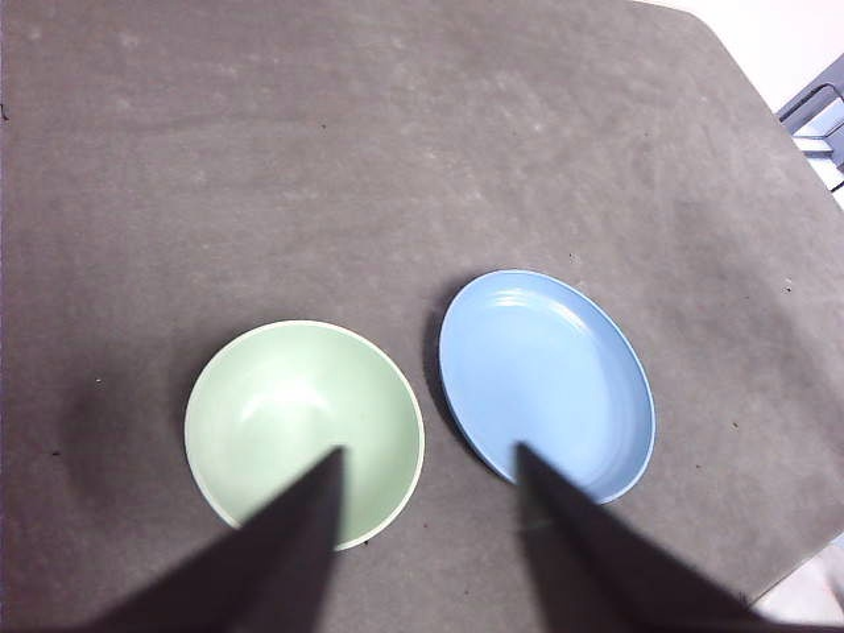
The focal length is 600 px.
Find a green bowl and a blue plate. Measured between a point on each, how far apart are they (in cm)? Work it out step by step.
Green bowl: at (297, 389), depth: about 39.8 cm
Blue plate: at (541, 369), depth: about 49.8 cm
Offset across the image: about 18.0 cm
Depth offset = 49.8 - 39.8 = 10.0 cm
Distance = sqrt(offset across the image^2 + depth offset^2) = sqrt(18.0^2 + 10.0^2) = 20.6 cm
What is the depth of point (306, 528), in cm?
9.2
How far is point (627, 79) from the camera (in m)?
0.839
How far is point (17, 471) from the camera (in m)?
0.317
